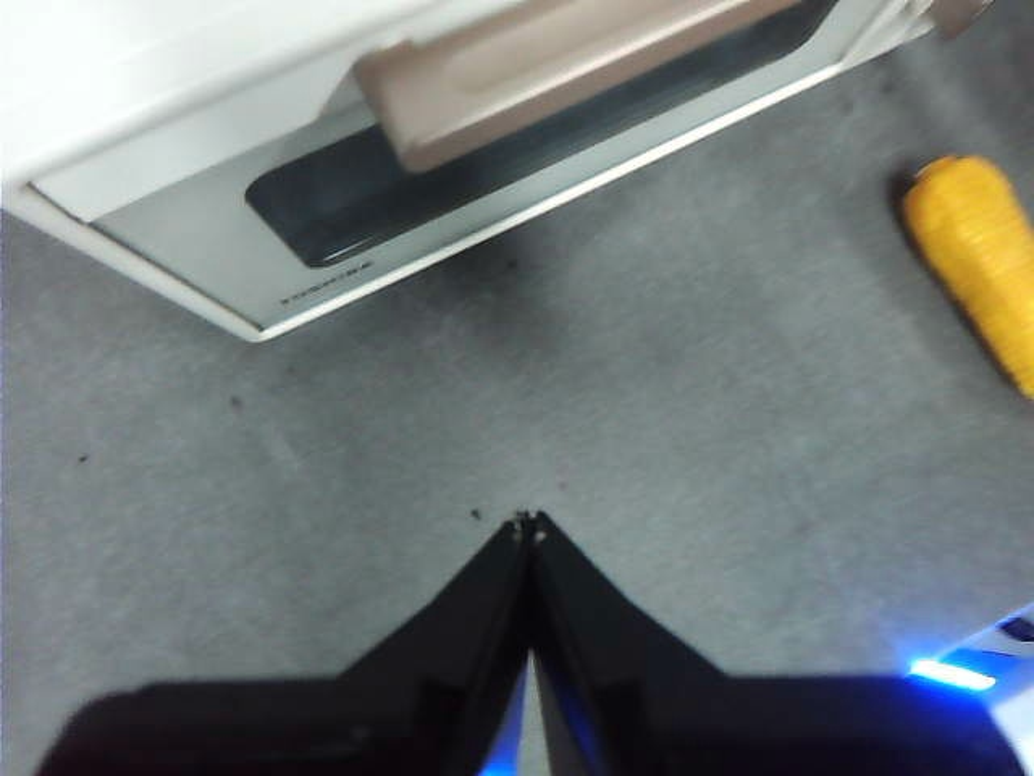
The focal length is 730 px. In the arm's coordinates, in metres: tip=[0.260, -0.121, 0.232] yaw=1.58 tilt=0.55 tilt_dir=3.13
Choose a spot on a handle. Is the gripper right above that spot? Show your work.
Handle: pixel (566, 73)
Spot straight below the gripper: (529, 545)
Offset right in the picture ≈ 0.009 m
Offset up in the picture ≈ 0.109 m
Picture right, in the arm's axes = (cos(yaw), sin(yaw)) = (cos(1.58), sin(1.58)) = (-0.009, 1.000)
Picture up, in the arm's axes = (-sin(yaw), cos(yaw)) = (-1.000, -0.009)
Move = offset right · picture right + offset up · picture up = 0.009 · (-0.009, 1.000) + 0.109 · (-1.000, -0.009) = (-0.109, 0.008) m
Goal = tip + move = (0.260, -0.121) + (-0.109, 0.008) = (0.151, -0.113) m
Distance to move = √((-0.109)² + 0.008²) = 0.109 m
Lined up (within 0.02 m)? 0.109 ≥ 0.02, so no
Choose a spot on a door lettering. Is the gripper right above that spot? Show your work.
Door lettering: pixel (328, 282)
Spot straight below the gripper: (529, 545)
Offset right in the picture ≈ -0.079 m
Offset up in the picture ≈ 0.106 m
Picture right, in the arm's axes = (cos(yaw), sin(yaw)) = (cos(1.58), sin(1.58)) = (-0.009, 1.000)
Picture up, in the arm's axes = (-sin(yaw), cos(yaw)) = (-1.000, -0.009)
Move = offset right · picture right + offset up · picture up = -0.079 · (-0.009, 1.000) + 0.106 · (-1.000, -0.009) = (-0.105, -0.080) m
Goal = tip + move = (0.260, -0.121) + (-0.105, -0.080) = (0.155, -0.201) m
Distance to move = √((-0.105)² + (-0.080)²) = 0.132 m
Lined up (within 0.02 m)? 0.132 ≥ 0.02, so no
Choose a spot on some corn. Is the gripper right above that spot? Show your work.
Corn: pixel (976, 267)
Spot straight below the gripper: (529, 545)
Offset right in the picture ≈ 0.209 m
Offset up in the picture ≈ 0.125 m
Picture right, in the arm's axes = (cos(yaw), sin(yaw)) = (cos(1.58), sin(1.58)) = (-0.009, 1.000)
Picture up, in the arm's axes = (-sin(yaw), cos(yaw)) = (-1.000, -0.009)
Move = offset right · picture right + offset up · picture up = 0.209 · (-0.009, 1.000) + 0.125 · (-1.000, -0.009) = (-0.127, 0.208) m
Goal = tip + move = (0.260, -0.121) + (-0.127, 0.208) = (0.133, 0.087) m
Distance to move = √((-0.127)² + 0.208²) = 0.244 m
Lined up (within 0.02 m)? 0.244 ≥ 0.02, so no
